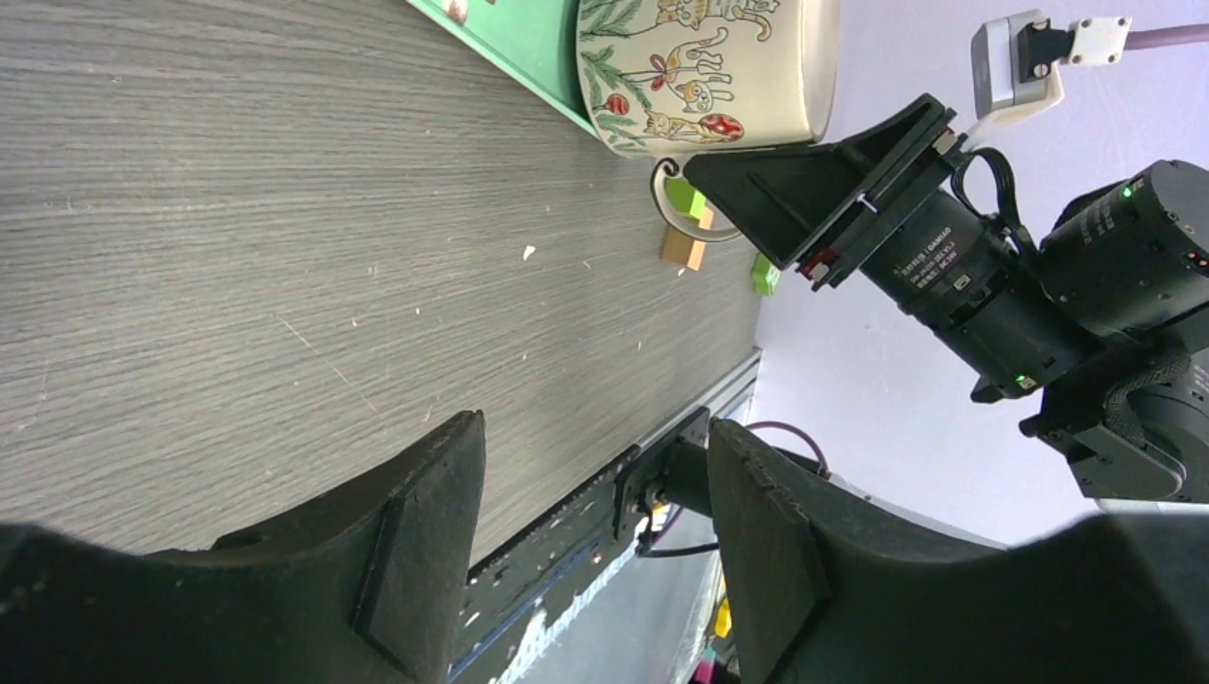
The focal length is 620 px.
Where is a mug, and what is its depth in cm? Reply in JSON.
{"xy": [707, 71], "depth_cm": 28.2}
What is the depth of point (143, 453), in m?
0.19
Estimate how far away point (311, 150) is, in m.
0.22
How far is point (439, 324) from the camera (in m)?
0.30
